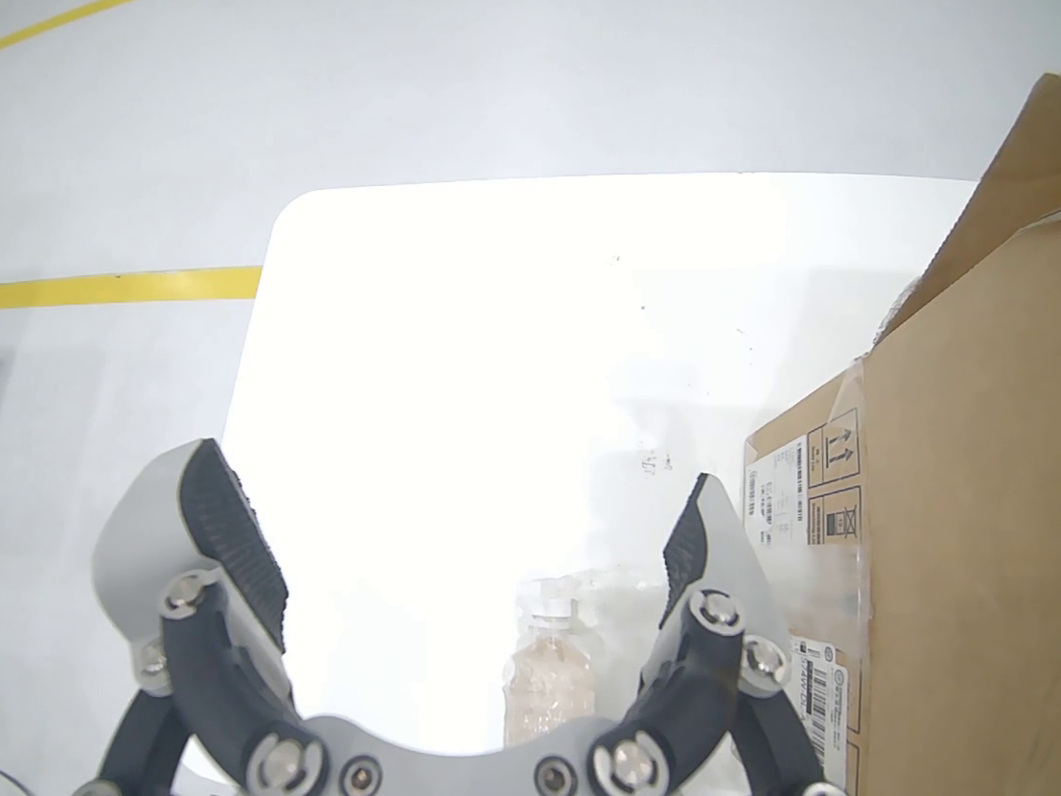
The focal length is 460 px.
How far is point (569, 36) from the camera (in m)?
1.287
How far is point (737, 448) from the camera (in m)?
0.368
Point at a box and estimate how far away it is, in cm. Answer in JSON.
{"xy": [951, 503], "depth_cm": 14.0}
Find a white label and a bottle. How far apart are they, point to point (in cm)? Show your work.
White label: pixel (775, 484), depth ≈ 27.2 cm
Bottle: pixel (550, 682), depth ≈ 32.1 cm
Offset in the image plane ≈ 19.1 cm
Depth offset = 32.1 - 27.2 = 4.9 cm
Straight-line distance = √(offset in the image plane² + depth offset²) = √(19.1² + 4.9²) = 19.7 cm
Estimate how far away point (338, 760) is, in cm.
6.4
